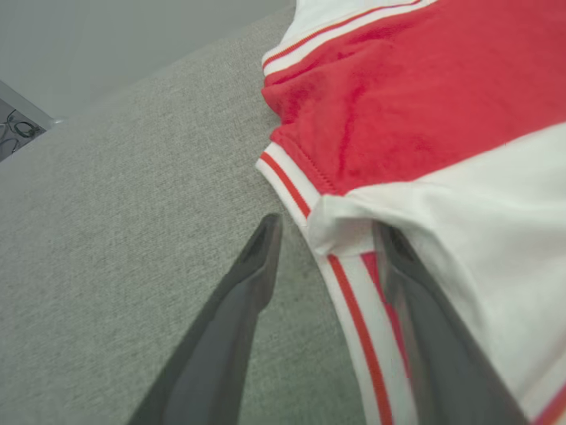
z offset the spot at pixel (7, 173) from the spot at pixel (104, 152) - 2 inches
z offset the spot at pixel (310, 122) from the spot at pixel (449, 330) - 3 inches
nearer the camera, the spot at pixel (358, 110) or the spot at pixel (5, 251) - the spot at pixel (358, 110)
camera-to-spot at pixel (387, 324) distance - 4 inches
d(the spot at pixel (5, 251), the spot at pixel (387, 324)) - 9 inches
